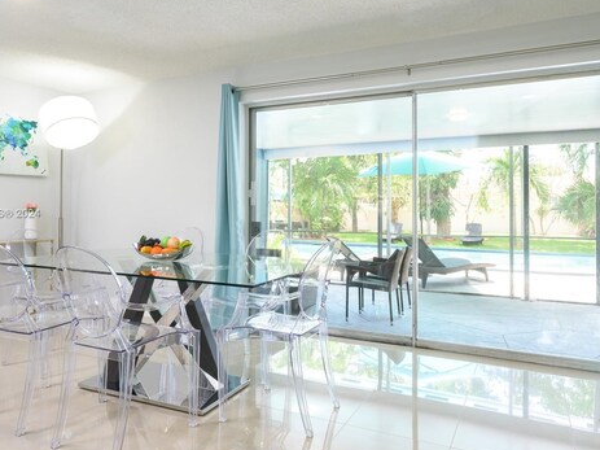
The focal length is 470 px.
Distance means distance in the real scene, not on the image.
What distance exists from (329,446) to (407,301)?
1.99 m

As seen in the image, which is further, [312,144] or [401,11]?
[312,144]

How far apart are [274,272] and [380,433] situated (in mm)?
1018

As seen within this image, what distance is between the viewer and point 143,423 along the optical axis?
2519 millimetres

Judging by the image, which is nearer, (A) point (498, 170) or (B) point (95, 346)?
(B) point (95, 346)

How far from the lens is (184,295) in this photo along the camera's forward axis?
2.73 m

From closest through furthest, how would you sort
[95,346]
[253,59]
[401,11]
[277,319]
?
1. [95,346]
2. [277,319]
3. [401,11]
4. [253,59]

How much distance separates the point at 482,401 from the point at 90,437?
2.22 m

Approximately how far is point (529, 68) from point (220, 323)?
9.59 feet

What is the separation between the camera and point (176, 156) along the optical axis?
4.79 m

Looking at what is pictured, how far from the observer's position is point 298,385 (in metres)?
2.45

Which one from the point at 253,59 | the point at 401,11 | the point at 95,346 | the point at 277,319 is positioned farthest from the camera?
the point at 253,59

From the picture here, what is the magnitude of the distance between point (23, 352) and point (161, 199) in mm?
1889

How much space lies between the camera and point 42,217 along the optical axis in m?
5.22

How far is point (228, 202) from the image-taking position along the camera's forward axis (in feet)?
14.3

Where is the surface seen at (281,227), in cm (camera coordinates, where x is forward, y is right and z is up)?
(455, -18, -2)

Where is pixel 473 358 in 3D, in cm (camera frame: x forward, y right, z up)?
(366, 134, -103)

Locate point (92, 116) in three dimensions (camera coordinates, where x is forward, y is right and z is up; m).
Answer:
(3.82, -1.73, 0.91)

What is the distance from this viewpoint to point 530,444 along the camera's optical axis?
7.72 feet

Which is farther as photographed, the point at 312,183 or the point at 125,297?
the point at 312,183

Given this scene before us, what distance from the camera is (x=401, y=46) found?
3.86 metres

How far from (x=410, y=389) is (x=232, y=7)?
2805 mm

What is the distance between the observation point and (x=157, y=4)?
3.08m
